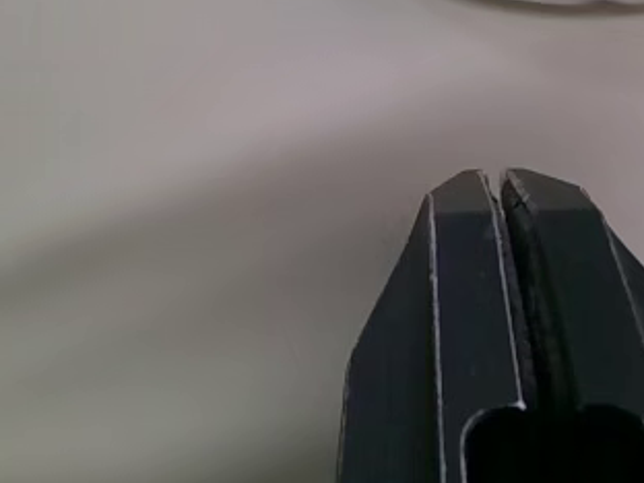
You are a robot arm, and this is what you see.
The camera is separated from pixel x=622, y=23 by 0.125 m.
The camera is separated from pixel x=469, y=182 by 0.088 m.
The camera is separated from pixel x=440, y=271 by 0.072 m.
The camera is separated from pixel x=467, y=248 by 0.074 m.
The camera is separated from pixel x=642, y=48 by 0.123 m.
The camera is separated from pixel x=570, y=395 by 0.061 m.
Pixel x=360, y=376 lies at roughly 0.067 m from the camera.
